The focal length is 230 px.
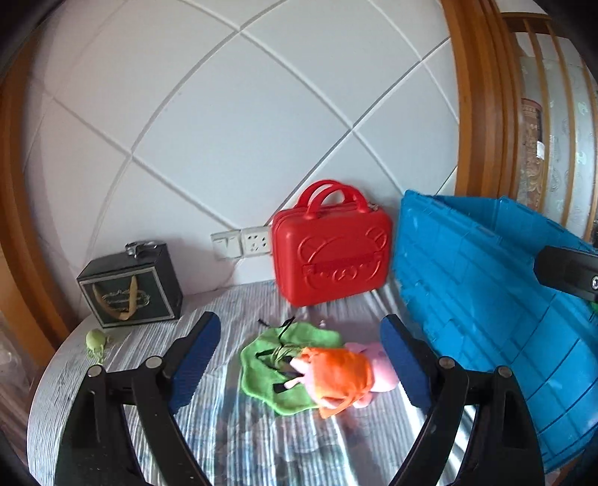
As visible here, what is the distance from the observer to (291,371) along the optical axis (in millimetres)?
390

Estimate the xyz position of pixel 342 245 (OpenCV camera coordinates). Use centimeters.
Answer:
(10.1, -1.6, 50.9)

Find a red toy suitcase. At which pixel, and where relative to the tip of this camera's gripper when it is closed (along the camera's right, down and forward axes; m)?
(331, 251), offset (0.075, -0.038, 0.376)

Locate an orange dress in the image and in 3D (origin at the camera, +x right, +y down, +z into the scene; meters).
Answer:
(342, 376), at (0.068, 0.187, 0.308)

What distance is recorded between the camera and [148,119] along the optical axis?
402 mm

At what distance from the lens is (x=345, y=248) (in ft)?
1.687

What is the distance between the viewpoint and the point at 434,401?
2.17 inches

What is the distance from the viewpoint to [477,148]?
1.862 feet

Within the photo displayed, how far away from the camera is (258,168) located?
0.547 meters

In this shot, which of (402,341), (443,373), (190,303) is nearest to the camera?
(443,373)

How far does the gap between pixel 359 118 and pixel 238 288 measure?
1.993ft

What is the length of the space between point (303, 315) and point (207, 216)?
353 millimetres

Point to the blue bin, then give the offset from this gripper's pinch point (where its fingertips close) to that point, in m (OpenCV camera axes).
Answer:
[486, 299], offset (0.255, 0.029, 0.097)

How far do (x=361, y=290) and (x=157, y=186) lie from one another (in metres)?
0.594

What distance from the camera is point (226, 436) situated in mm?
280

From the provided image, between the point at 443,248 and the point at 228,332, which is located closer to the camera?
the point at 443,248

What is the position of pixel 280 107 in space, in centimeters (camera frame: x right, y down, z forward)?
(-4.2, -36.2, 48.8)

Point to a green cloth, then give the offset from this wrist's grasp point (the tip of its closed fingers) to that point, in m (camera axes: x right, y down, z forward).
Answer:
[262,374], offset (-0.069, 0.201, 0.266)

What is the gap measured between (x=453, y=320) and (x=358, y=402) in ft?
0.706

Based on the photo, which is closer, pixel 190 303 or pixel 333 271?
pixel 333 271

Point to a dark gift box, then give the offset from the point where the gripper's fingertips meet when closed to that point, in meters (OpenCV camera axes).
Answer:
(131,288), offset (-0.400, 0.051, 0.311)

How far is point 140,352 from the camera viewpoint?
1.385 feet
